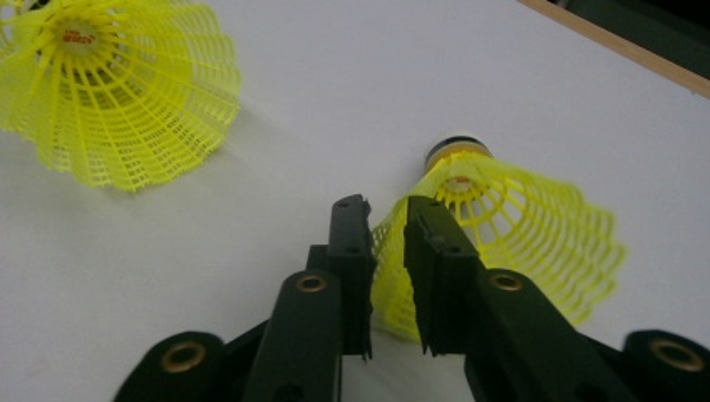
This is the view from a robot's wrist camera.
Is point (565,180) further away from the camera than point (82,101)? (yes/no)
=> Yes.
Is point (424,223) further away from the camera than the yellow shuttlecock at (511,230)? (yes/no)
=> No.
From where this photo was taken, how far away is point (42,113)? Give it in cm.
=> 12.2
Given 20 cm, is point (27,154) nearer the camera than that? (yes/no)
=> Yes.
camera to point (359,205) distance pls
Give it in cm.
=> 9.3
